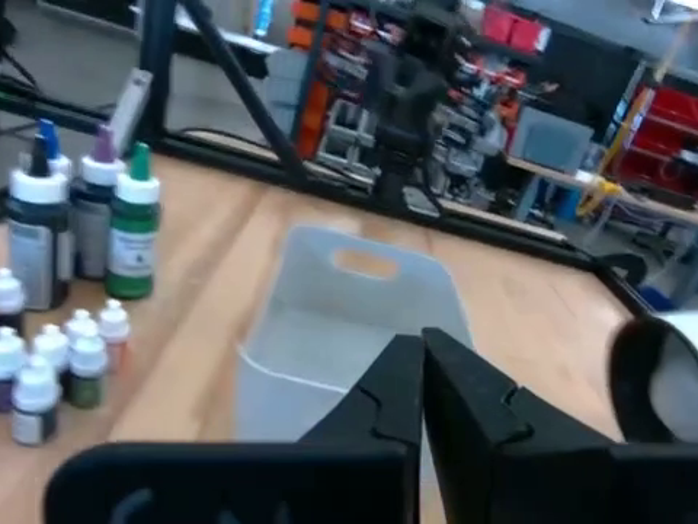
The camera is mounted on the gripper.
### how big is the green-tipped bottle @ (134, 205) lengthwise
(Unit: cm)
About 12.0 centimeters

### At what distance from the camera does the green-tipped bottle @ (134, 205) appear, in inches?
About 13.2 inches

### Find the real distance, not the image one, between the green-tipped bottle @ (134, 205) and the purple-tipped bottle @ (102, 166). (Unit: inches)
About 1.6 inches

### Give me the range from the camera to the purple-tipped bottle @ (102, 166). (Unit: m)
About 0.340 meters

